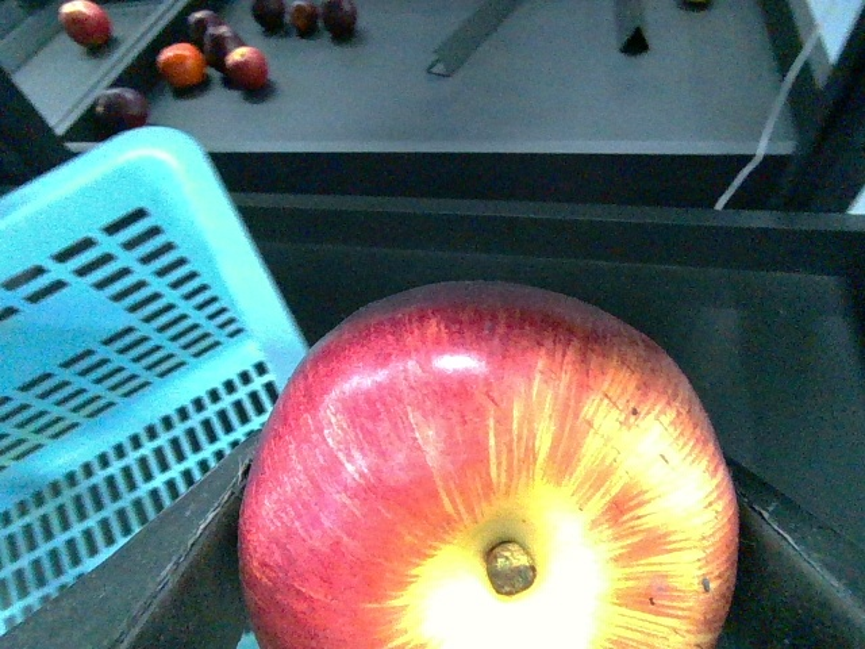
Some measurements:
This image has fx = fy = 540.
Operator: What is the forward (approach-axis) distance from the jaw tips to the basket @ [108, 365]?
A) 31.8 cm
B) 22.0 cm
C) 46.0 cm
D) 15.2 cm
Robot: B
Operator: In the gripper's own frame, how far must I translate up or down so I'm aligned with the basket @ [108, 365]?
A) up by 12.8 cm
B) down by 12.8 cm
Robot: B
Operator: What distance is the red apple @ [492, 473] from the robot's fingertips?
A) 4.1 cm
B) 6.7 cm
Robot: A
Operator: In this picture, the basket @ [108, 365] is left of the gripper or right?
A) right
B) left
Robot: B
